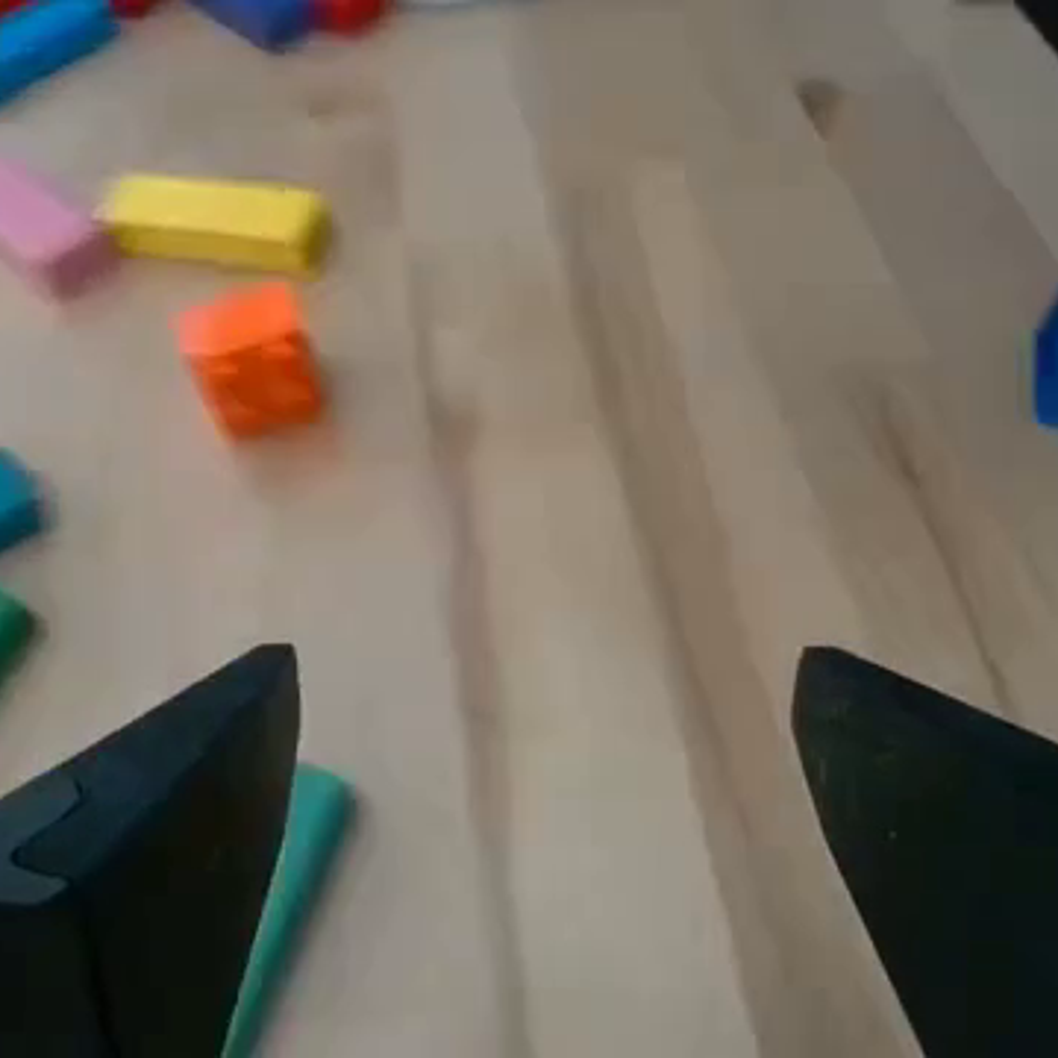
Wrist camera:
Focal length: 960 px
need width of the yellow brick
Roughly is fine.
Approximately 3 centimeters.
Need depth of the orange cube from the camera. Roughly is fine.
Approximately 25 centimeters.
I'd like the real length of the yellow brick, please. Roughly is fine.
Estimated 7 centimeters.
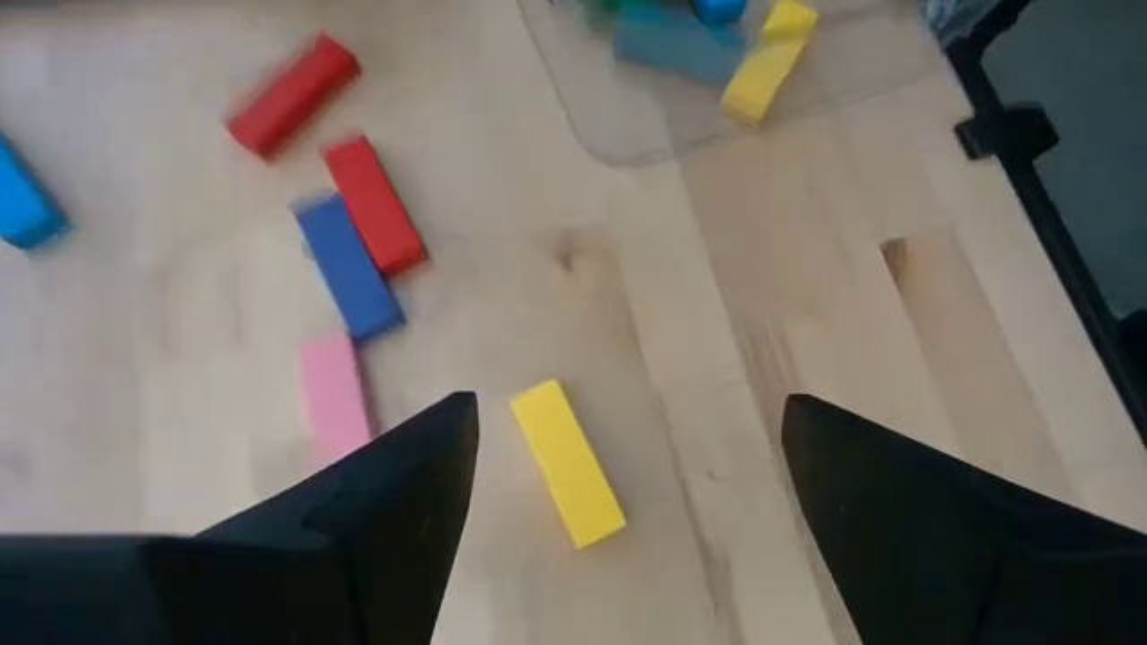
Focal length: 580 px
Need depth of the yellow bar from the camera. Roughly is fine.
Approximately 26 centimeters.
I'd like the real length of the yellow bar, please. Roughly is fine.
Estimated 7 centimeters.
